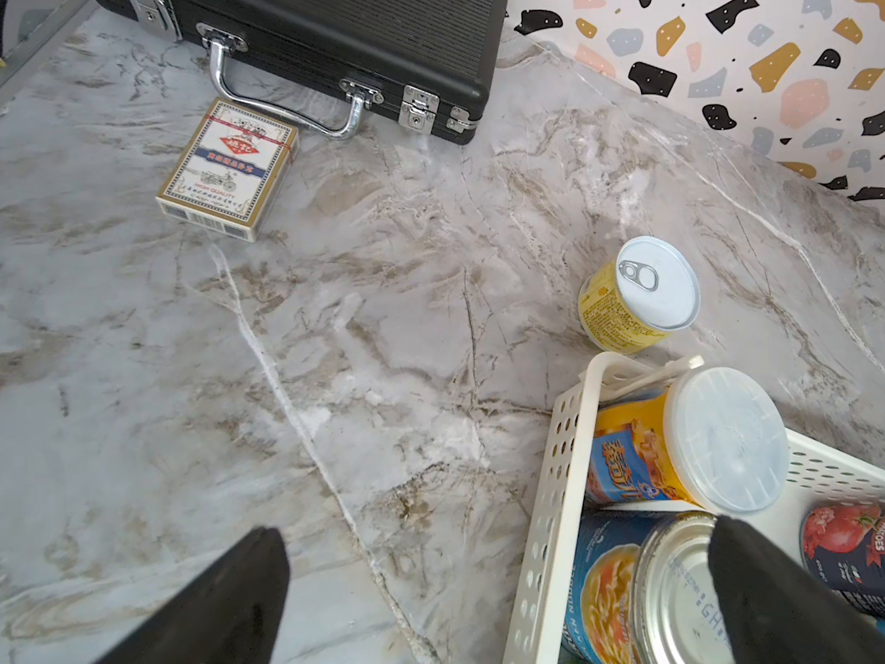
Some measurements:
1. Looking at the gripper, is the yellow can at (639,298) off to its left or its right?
right
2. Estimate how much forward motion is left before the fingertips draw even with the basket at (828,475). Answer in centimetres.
17.4
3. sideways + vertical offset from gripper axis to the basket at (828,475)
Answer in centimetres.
24.5 right; 17.1 down
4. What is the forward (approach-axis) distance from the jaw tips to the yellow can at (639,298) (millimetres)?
230
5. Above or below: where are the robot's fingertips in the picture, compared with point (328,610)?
above
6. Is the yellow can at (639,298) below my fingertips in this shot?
no
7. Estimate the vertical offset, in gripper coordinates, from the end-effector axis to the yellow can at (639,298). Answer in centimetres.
6.2 down
